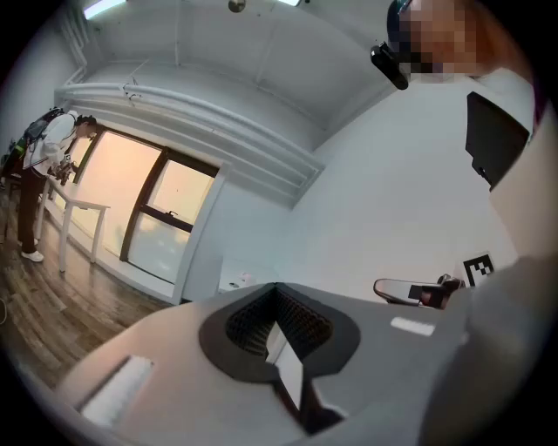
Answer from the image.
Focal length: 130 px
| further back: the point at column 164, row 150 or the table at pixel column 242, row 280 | The point at column 164, row 150. |
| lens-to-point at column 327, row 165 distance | 1.33 meters. |
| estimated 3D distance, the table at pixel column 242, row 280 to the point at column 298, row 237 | 0.68 meters. |
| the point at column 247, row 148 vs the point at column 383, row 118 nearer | The point at column 383, row 118. |
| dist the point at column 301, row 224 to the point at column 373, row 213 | 0.77 meters. |
